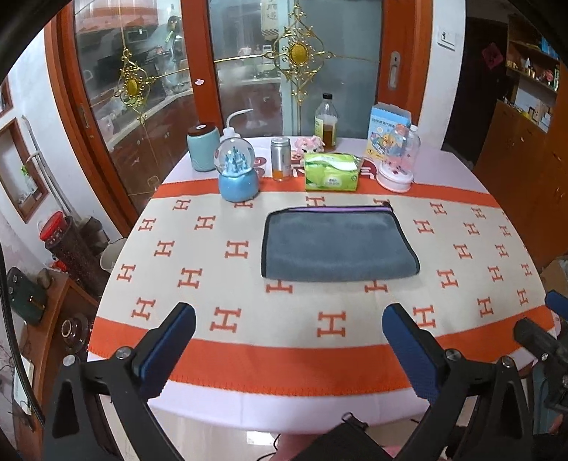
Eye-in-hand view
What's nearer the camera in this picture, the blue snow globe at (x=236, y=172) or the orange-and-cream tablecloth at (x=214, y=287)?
The orange-and-cream tablecloth is nearer.
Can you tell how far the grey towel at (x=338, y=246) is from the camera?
43.7cm from the camera.
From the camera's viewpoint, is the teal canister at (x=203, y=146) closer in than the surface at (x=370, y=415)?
no
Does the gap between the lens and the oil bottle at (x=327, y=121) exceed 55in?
no
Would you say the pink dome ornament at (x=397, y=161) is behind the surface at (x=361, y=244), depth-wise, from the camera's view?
yes
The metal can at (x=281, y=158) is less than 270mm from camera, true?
no
